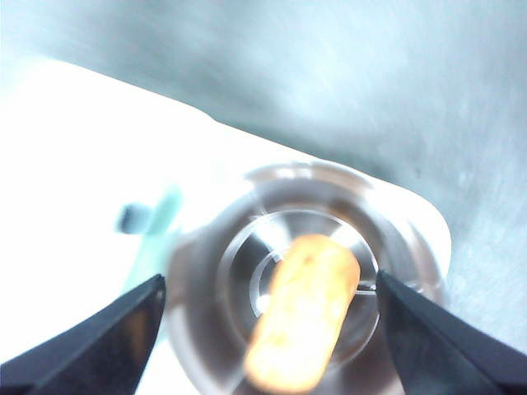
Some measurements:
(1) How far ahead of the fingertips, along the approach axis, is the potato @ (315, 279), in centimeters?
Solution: 5.4 centimeters.
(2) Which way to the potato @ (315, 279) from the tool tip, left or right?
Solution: Right.
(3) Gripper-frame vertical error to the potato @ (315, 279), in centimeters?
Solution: Down by 3.4 centimeters.
